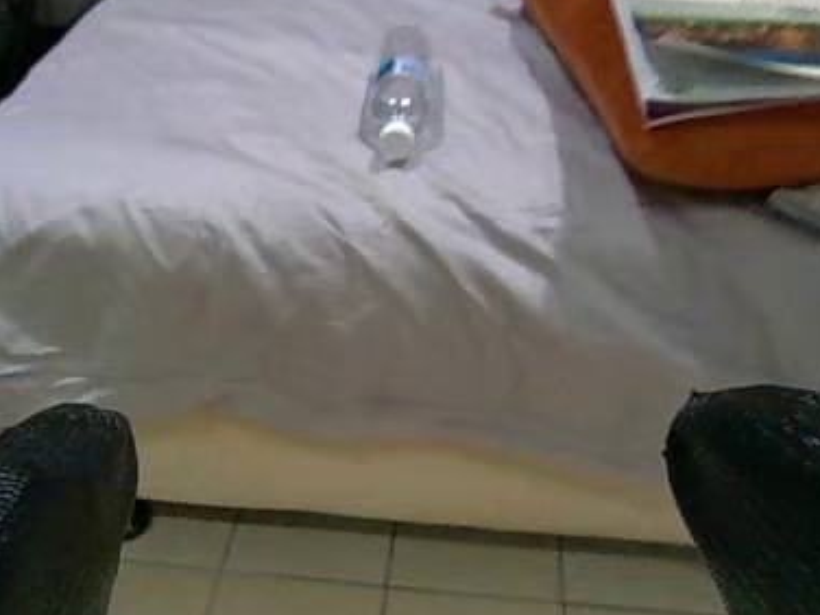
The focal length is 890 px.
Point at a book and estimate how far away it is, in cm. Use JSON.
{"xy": [733, 20], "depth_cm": 62.0}
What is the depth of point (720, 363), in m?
0.662
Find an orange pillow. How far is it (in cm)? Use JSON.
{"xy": [808, 142], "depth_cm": 58.7}
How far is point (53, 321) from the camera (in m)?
0.736
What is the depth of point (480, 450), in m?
0.773
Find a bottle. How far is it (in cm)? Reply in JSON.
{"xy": [400, 125], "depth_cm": 71.1}
